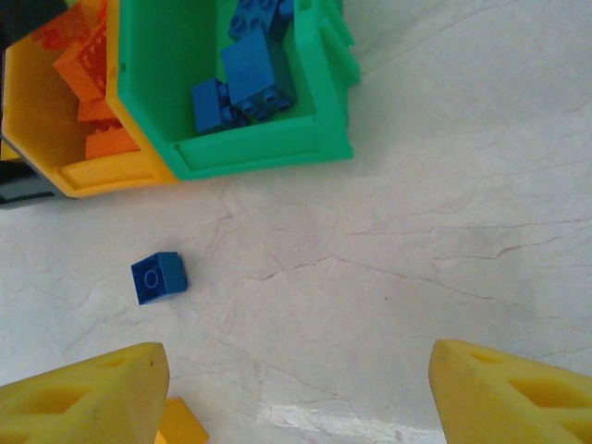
Edge to edge, the loose blue lego at column 158, row 276 spans 3.8 centimetres.
Comparing the loose blue lego at column 158, row 276 with the green bin at column 260, row 157, the nearer to the camera is the green bin.
From the viewpoint of this photo, the yellow lego at column 180, row 426 is 25.3 centimetres away.
